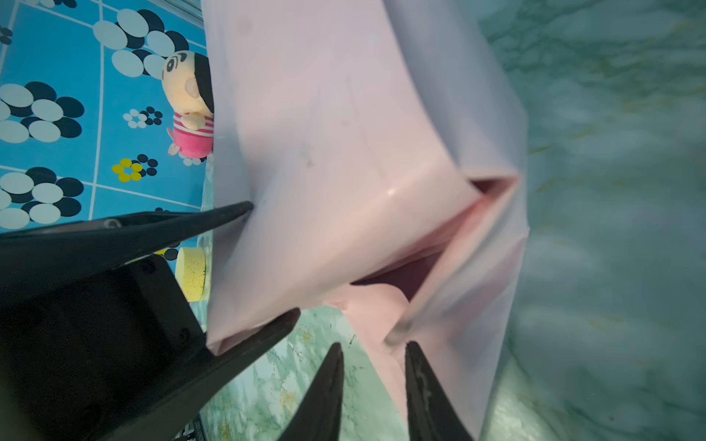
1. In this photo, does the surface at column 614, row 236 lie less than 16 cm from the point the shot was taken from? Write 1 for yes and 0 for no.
1
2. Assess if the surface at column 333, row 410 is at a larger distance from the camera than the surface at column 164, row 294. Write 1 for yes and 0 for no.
0
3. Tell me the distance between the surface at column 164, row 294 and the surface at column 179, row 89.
It comes to 44.2 cm.
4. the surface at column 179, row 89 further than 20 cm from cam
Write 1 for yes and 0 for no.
1
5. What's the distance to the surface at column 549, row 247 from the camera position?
The camera is 9.2 cm from the surface at column 549, row 247.
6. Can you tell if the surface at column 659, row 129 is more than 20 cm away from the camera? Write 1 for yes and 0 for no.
0
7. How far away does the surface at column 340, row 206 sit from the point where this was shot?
Its depth is about 5.1 cm.
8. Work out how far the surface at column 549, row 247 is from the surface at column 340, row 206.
Looks like 8.5 cm.
